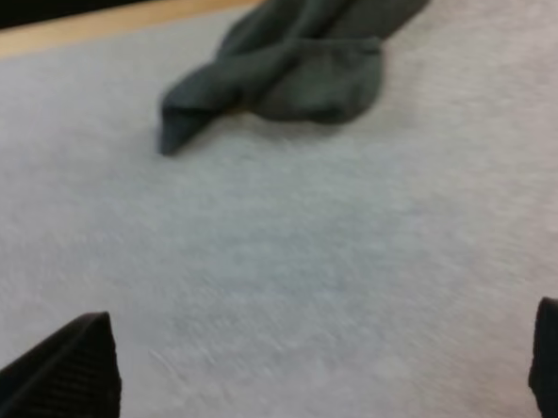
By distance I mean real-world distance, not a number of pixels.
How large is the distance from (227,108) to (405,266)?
0.709ft

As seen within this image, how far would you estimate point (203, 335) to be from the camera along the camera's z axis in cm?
41.4

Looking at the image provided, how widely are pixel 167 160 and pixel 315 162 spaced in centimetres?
13.6

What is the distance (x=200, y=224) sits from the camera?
466mm

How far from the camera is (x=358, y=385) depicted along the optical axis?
366 millimetres

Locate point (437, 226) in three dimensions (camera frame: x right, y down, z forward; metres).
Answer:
(0.113, 0.012, 0.407)

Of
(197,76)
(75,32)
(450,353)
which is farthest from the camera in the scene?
(75,32)

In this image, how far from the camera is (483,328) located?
363 mm

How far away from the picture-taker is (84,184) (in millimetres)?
526

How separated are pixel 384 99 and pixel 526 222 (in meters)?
0.156

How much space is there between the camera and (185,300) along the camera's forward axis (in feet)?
1.422

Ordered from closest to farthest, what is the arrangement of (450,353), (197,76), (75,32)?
(450,353) → (197,76) → (75,32)

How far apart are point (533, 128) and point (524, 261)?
10.9 centimetres

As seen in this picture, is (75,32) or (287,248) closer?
(287,248)

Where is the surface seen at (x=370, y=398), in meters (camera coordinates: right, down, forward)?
(0.058, 0.120, 0.359)

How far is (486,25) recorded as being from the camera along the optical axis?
0.487m

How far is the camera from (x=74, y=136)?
562mm

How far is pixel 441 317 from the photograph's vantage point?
1.225 feet

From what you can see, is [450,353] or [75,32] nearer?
[450,353]

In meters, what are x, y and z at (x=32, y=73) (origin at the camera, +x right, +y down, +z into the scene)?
(-0.265, -0.145, 0.632)

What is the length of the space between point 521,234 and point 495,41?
179 millimetres

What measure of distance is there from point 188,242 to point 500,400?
0.829ft
